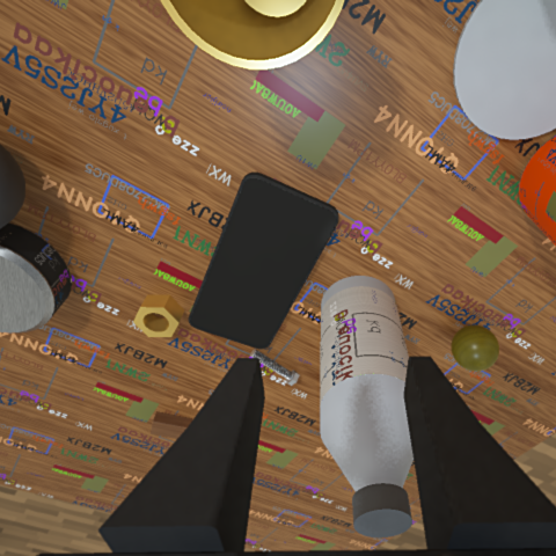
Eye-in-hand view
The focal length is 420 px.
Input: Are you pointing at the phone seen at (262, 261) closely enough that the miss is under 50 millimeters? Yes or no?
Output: no
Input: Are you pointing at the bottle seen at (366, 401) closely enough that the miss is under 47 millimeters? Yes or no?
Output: no
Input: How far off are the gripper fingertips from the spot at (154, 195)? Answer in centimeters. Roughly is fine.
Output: 24 centimeters
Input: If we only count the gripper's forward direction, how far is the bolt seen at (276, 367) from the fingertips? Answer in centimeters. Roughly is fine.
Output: 19 centimeters
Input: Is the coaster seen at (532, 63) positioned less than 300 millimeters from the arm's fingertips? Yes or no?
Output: yes
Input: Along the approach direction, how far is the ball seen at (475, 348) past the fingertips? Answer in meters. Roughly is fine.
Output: 0.17 meters
